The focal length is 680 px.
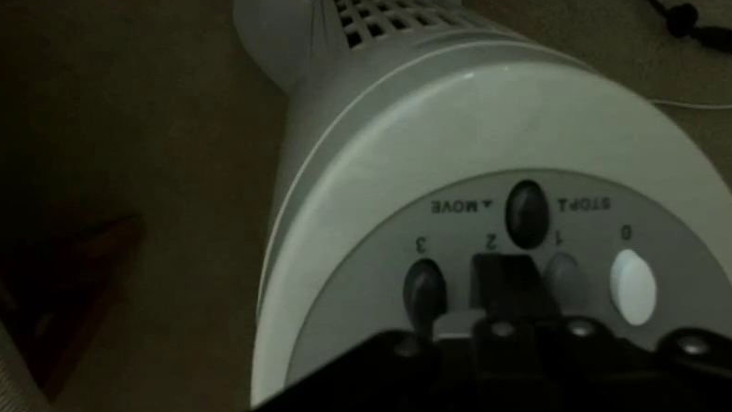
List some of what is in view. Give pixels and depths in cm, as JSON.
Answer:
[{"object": "greyish button", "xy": [564, 279], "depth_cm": 16.7}, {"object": "white button", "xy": [633, 287], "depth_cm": 17.1}, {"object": "dark button", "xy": [425, 293], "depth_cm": 16.6}]

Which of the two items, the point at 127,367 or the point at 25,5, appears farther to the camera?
the point at 127,367

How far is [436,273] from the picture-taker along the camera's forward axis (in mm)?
168

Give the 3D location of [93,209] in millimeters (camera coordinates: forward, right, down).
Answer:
(944, -371, 5)

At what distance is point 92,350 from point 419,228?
3.217 feet

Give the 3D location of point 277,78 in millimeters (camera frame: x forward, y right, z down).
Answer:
(857, -110, -159)

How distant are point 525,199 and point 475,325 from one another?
49mm

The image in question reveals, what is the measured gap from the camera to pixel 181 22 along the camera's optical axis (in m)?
0.85

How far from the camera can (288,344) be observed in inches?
6.75

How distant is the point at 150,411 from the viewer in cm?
107.7

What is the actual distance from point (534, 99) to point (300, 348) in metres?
0.09

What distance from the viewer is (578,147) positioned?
170mm

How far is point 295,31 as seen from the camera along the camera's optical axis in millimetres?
835

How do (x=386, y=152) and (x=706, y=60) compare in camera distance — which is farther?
(x=706, y=60)

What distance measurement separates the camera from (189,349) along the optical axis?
3.395ft

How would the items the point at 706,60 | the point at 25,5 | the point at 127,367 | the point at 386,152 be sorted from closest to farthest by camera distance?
the point at 386,152 → the point at 25,5 → the point at 706,60 → the point at 127,367

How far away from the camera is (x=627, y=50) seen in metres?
0.88

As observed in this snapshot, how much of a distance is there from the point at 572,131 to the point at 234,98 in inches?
29.88
